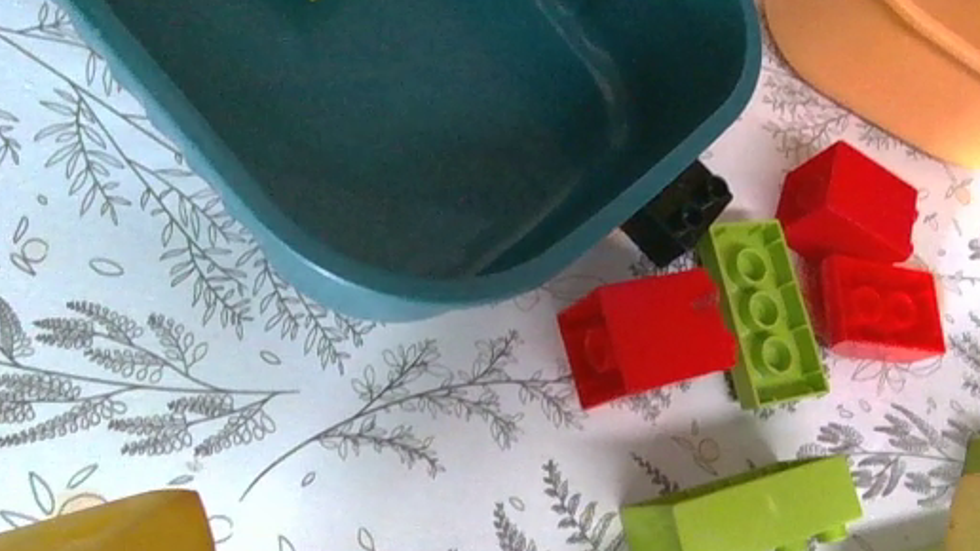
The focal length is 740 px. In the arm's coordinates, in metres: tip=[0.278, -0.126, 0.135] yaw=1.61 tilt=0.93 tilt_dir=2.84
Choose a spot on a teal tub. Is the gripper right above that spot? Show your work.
Teal tub: pixel (519, 78)
Going straight down, the gripper lands at: (389, 546)
Offset right in the picture ≈ 0.031 m
Offset up in the picture ≈ 0.152 m
Picture right, in the arm's axes = (cos(yaw), sin(yaw)) = (cos(1.61), sin(1.61)) = (-0.039, 0.999)
Picture up, in the arm's axes = (-sin(yaw), cos(yaw)) = (-0.999, -0.039)
Move = offset right · picture right + offset up · picture up = 0.031 · (-0.039, 0.999) + 0.152 · (-0.999, -0.039) = (-0.153, 0.025) m
Target = tip + move = (0.278, -0.126) + (-0.153, 0.025) = (0.125, -0.101) m
Length of the move = √((-0.153)² + 0.025²) = 0.155 m
Lined up (within 0.02 m)? 0.155 ≥ 0.02, so no
